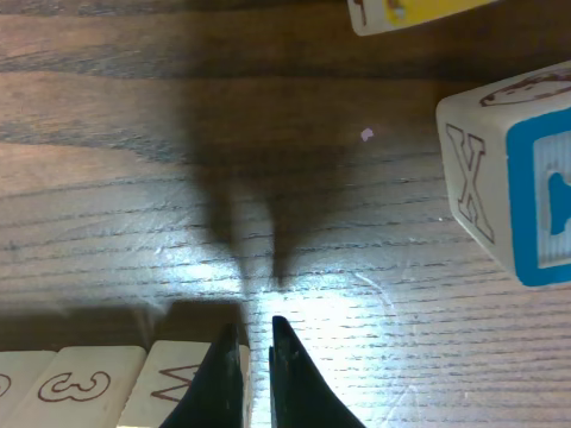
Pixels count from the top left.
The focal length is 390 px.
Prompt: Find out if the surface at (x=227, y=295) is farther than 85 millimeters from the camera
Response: yes

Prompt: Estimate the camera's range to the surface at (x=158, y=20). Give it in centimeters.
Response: about 8.1 centimeters

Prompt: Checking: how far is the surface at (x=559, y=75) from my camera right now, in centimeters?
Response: about 7.5 centimeters

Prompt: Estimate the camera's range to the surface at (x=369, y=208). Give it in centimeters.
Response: about 9.7 centimeters

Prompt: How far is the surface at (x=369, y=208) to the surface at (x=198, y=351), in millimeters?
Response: about 63 millimeters

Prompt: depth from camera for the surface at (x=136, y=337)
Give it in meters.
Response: about 0.115 meters

